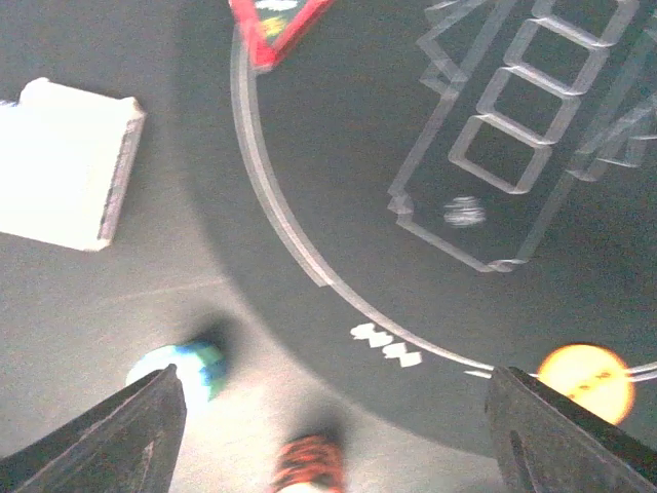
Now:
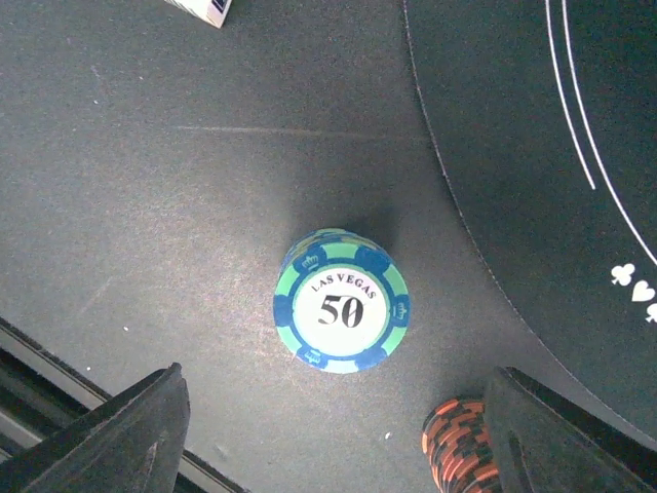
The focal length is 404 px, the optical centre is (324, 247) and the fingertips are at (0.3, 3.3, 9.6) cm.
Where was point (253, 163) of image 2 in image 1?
[130, 315]
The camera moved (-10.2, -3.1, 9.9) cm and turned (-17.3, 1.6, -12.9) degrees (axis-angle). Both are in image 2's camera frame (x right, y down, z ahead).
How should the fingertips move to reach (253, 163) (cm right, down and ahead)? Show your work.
Match in image 1: (130, 315)
Lens distortion: small
Corrected for the turn = (130, 315) rotated by (17.3, -1.6, 12.9) degrees = (117, 145)
Shift in x = 117 − 253 = -136 px
Pixels from centre = 117 − 324 = -207 px
Depth = (focal length × move right − pixels from centre × move ahead) / shift = (404 × (-10.2) − (-207) × 9.9) / (-136) = (-4120.8 − (-2049.3)) / (-136) = -2071.5 / (-136) = 15.2 cm
Right of the camera = (x − centre x) × depth / focal length = (253 − 324) × 15.2 / 404 = -2.7 cm
Down from the camera = (y − centre y) × depth / focal length = (163 − 247) × 15.2 / 404 = -3.2 cm
Offset = (right, down, depth) − fingertips = (-2.7, -3.2, 15.2) − (0.3, 3.3, 9.6) = (-3.0, -6.5, 5.6) cm
Between the fingers? no
